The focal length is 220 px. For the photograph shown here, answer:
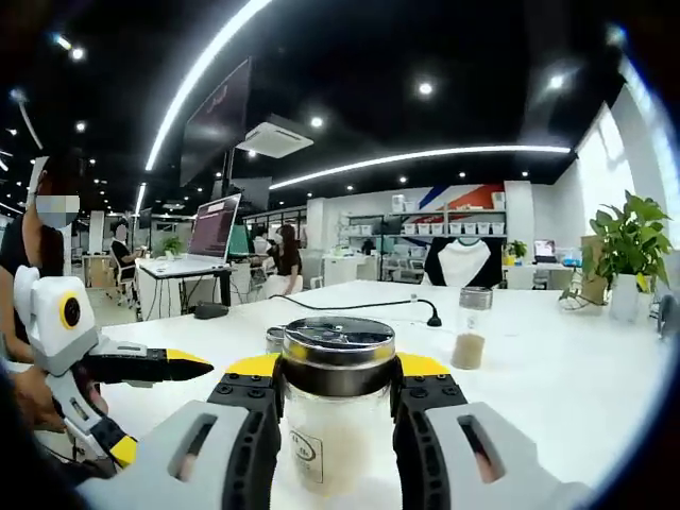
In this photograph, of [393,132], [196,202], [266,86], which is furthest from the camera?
[196,202]

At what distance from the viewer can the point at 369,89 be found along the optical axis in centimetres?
217.3

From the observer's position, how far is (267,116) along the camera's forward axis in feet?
7.978

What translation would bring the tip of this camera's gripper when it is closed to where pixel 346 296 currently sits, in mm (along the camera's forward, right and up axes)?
(677, 22, -96)

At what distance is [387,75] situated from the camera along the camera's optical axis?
1.881 meters

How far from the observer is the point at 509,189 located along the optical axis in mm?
3700

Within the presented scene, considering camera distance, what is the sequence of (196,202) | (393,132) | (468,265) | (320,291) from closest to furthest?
(320,291) < (468,265) < (393,132) < (196,202)

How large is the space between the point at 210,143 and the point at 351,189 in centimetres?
540.8

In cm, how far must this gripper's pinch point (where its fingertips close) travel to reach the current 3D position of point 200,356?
31.1

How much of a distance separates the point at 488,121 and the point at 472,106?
1.681 ft

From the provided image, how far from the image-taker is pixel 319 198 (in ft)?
20.156

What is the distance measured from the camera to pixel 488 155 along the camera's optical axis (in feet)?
11.549

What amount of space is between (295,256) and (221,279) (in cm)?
155.1

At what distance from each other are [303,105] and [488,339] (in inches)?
124.26

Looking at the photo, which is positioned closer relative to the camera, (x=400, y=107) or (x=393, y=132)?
(x=400, y=107)

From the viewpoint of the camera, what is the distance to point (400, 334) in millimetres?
442

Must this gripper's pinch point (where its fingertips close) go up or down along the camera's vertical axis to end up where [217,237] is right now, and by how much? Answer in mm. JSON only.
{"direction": "up", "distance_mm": 117}

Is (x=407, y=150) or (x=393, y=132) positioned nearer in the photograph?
(x=393, y=132)

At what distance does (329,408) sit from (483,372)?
296 mm

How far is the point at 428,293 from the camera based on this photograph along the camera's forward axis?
84.4cm

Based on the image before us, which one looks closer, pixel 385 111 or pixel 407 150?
pixel 385 111

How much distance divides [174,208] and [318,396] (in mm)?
6693

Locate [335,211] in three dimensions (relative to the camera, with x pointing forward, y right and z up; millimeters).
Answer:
(6062, -66, 1178)

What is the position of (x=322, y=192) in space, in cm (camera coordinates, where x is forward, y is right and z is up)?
(597.7, -41.5, 170.3)

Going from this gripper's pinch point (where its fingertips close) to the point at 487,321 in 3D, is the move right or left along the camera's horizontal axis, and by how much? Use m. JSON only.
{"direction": "right", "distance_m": 0.208}

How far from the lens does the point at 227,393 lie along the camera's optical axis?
0.198ft

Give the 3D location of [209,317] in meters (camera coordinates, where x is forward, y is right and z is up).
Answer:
(0.482, -0.319, -0.155)
